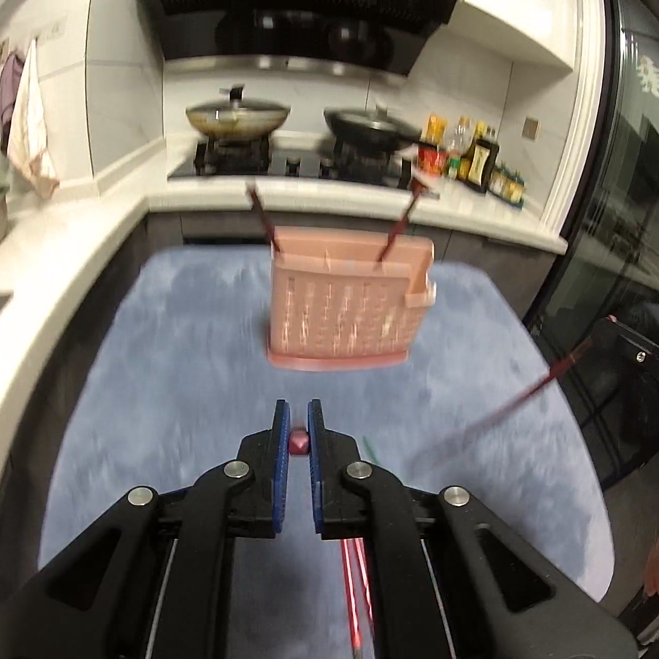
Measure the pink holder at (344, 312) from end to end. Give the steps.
Real size ≈ 16.6 cm
Edges: (349, 368), (355, 231)
Apparent size = sqrt((355 - 349)^2 + (368 - 231)^2) = 137 px
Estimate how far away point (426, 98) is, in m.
0.947
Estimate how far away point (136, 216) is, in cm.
58.6
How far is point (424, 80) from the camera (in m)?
0.892
